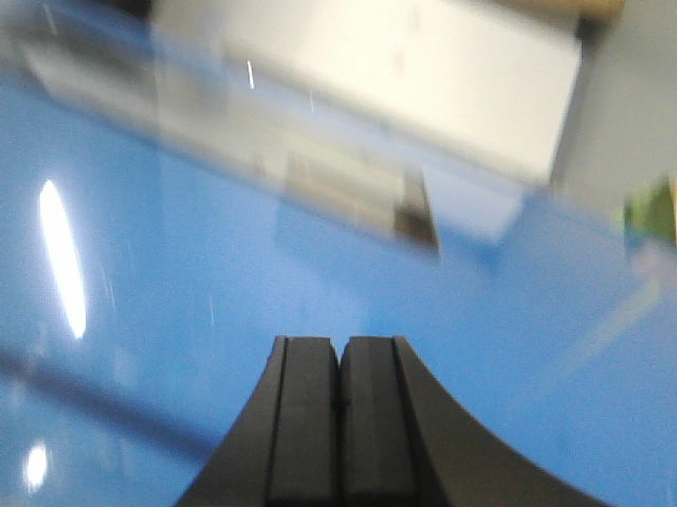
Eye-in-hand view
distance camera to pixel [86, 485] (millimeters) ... 241
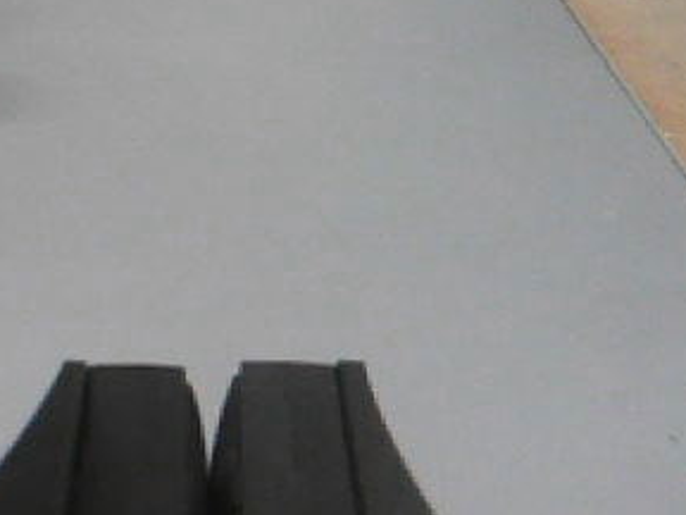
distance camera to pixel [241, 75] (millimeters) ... 2242
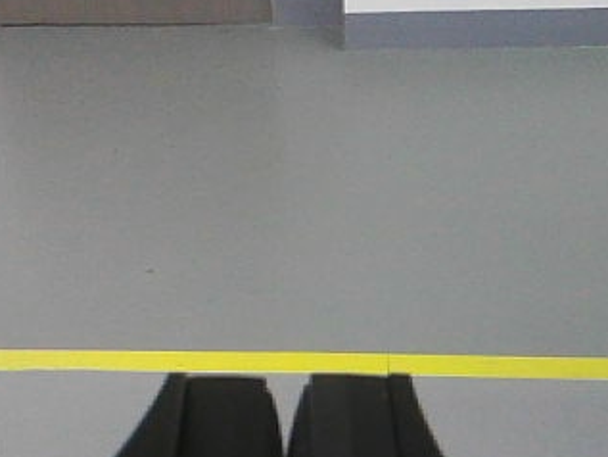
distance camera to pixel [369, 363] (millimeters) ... 1426
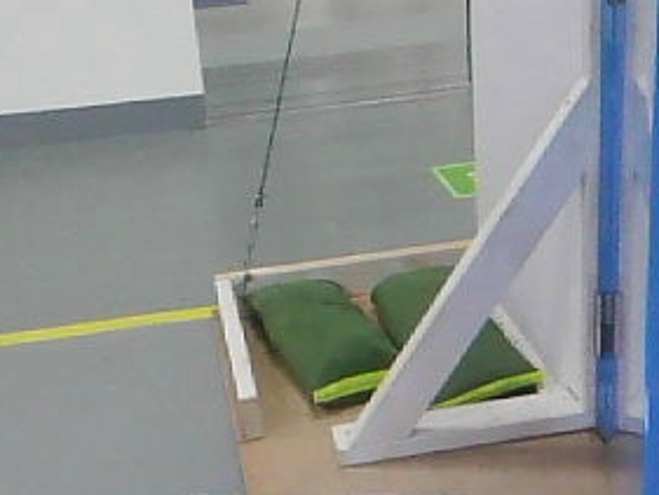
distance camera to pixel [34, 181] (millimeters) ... 3345
